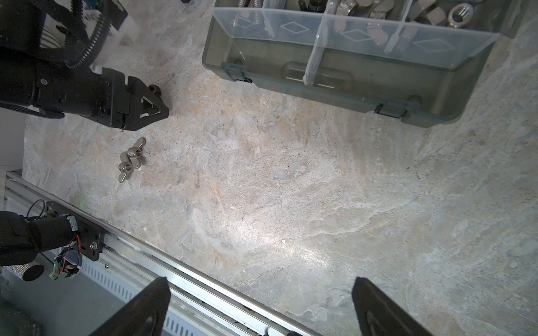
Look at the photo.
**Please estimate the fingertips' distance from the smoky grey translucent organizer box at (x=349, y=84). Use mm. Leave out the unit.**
251

